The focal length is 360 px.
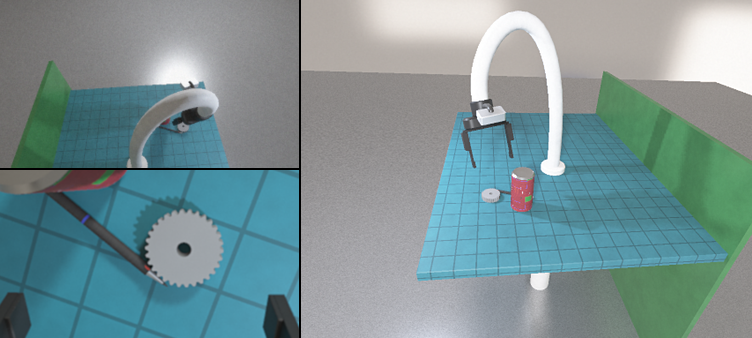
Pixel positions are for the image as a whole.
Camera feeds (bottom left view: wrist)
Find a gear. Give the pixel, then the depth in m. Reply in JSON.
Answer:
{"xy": [178, 261], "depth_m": 0.269}

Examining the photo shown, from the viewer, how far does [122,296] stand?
296 mm

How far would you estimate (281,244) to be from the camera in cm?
26.9

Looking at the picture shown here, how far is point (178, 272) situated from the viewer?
0.887 feet

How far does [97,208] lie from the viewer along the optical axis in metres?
0.284

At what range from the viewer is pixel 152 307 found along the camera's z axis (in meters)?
0.294

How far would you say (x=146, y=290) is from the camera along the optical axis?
0.957 feet

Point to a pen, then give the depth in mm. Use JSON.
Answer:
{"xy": [104, 234], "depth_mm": 279}

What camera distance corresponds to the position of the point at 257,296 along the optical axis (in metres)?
0.279
